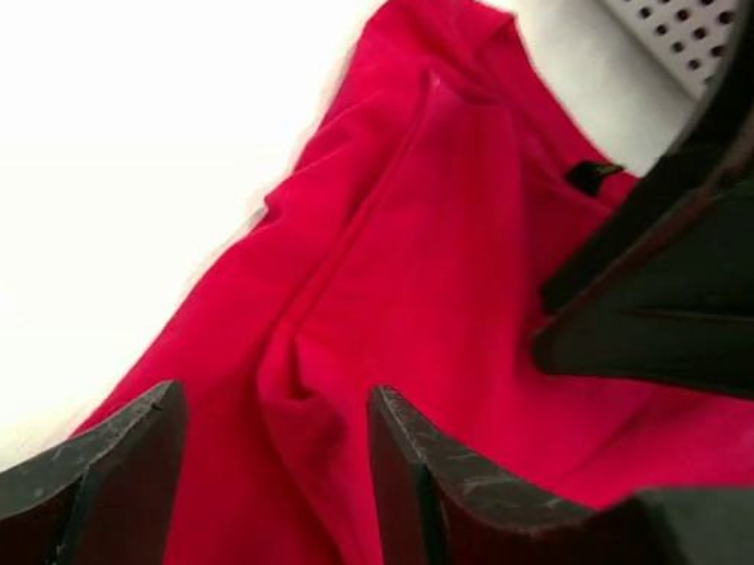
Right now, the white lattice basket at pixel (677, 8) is 260 millimeters from the gripper tips.
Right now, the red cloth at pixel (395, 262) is 84 millimeters from the gripper tips.
